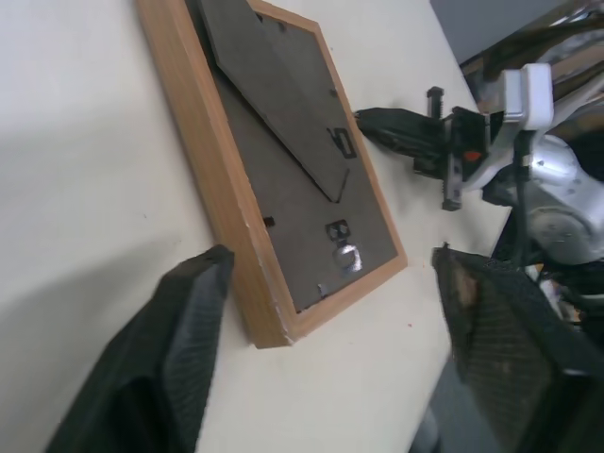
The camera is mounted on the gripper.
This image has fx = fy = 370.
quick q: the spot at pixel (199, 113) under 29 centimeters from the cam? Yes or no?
yes
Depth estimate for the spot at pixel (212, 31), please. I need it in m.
0.153 meters.
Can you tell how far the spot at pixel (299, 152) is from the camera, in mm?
Approximately 178 millimeters.
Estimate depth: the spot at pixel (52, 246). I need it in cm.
The spot at pixel (52, 246) sits about 11.7 centimeters away.
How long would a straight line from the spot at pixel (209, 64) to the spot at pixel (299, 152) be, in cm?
That's roughly 5.5 centimeters.
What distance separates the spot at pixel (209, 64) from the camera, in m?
Roughly 0.153 meters from the viewpoint.
